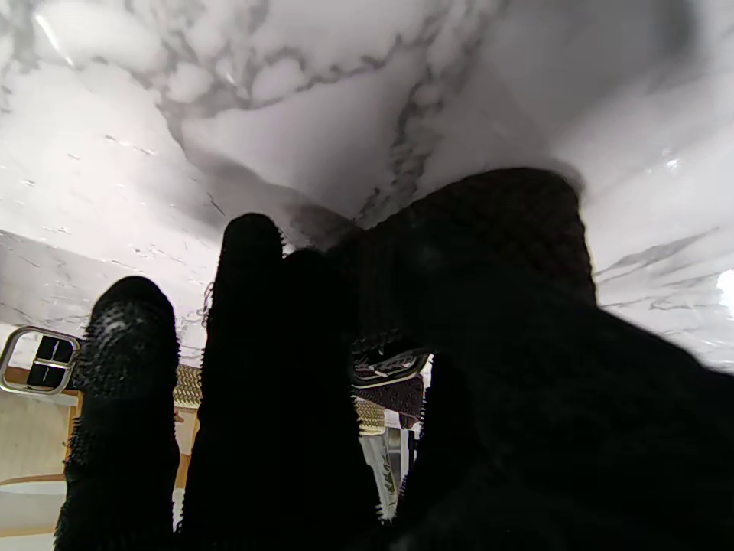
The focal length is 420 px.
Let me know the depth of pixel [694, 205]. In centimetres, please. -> It's about 12.0cm away.
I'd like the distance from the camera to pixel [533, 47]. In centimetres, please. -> 7.5cm, roughly.
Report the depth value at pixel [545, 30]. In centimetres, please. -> It's about 7.3cm away.
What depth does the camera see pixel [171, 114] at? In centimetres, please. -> I'd estimate 8.7cm.
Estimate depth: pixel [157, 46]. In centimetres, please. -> It's roughly 7.2cm from the lens.
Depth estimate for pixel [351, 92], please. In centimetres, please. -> Pixel [351, 92] sits about 8.3cm away.
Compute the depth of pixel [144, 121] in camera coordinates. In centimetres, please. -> Depth: 8.9cm.
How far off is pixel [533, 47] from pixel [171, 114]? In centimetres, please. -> My estimate is 7.2cm.
